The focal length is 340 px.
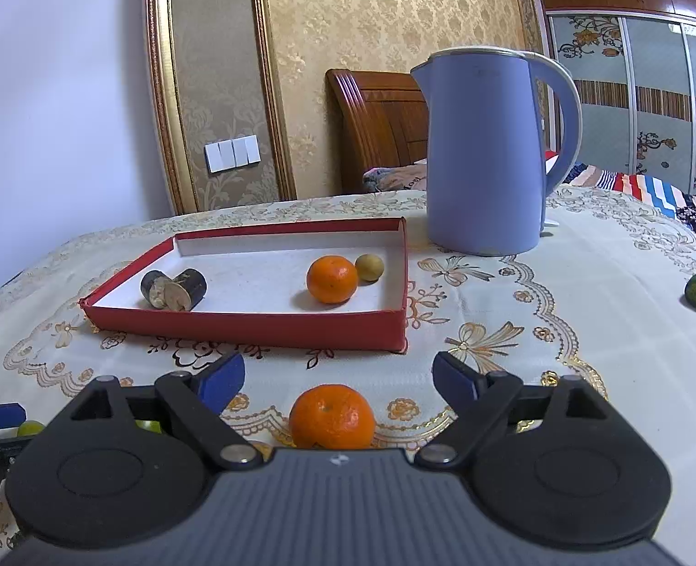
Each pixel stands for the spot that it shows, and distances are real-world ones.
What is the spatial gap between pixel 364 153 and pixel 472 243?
926 mm

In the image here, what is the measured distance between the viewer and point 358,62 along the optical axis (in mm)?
1206

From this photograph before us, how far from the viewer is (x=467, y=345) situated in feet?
0.774

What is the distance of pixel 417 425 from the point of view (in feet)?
0.592

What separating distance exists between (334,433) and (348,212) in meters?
0.444

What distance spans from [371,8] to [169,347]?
61.70 inches

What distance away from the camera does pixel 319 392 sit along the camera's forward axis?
0.565 ft

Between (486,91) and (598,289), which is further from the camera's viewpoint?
(486,91)

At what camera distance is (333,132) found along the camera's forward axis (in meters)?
1.238

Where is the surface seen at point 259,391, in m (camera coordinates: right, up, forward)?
(-0.059, -0.074, 0.217)

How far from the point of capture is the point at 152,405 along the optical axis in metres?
0.079

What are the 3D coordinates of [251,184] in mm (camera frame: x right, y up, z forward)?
(-317, 324, 1065)

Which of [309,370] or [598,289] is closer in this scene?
[309,370]

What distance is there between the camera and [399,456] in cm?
5.8

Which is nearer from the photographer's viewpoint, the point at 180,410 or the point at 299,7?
the point at 180,410

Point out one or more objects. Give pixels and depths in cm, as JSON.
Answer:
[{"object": "tablecloth", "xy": [576, 303], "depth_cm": 25.6}, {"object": "red tray", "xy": [256, 333], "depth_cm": 25.0}, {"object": "mandarin", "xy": [332, 417], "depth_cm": 15.9}]

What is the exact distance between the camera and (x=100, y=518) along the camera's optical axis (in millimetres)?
33

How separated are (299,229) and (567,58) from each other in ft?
12.168
